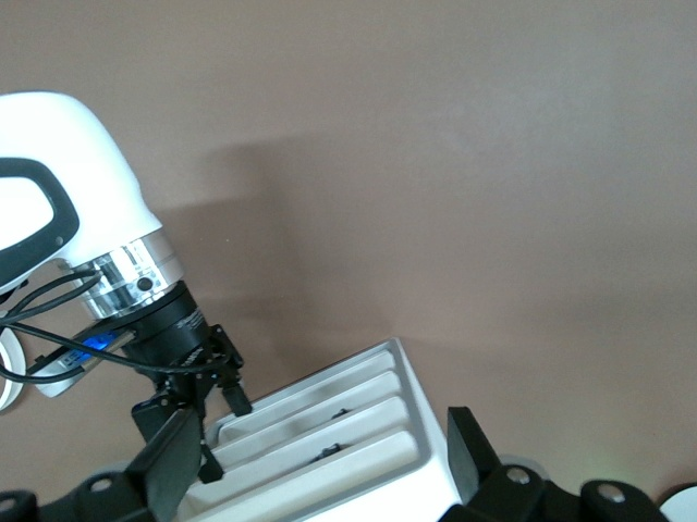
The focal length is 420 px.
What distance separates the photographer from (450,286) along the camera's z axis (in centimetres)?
54.9

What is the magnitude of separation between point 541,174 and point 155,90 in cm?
49.5

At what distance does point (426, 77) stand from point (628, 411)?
52.0cm

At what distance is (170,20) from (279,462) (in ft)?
1.718

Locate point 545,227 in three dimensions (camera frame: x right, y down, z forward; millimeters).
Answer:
(247, -45, 535)

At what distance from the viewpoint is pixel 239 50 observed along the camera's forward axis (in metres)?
0.514

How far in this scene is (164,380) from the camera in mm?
357

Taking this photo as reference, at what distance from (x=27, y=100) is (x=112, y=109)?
0.271 m

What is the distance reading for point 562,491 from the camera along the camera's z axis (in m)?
0.107

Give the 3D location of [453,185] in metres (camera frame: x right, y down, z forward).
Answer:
(0.129, -0.097, 0.531)

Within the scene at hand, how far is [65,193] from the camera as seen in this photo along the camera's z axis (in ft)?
0.964

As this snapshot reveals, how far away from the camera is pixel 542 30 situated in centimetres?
50.2

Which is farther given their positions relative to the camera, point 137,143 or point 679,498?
point 679,498

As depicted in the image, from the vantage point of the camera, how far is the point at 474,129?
0.520 m

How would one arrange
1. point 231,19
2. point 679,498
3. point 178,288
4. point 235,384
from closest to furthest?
point 178,288, point 235,384, point 231,19, point 679,498

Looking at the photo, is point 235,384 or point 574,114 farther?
point 574,114

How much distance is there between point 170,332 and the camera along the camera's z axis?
1.144 ft
